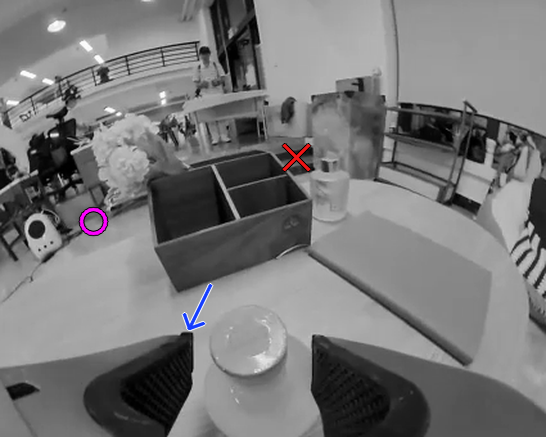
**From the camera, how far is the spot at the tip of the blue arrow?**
0.17 meters.

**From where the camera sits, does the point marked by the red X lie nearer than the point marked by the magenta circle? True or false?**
False.

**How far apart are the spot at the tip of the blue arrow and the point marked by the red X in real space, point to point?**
2.50 meters.

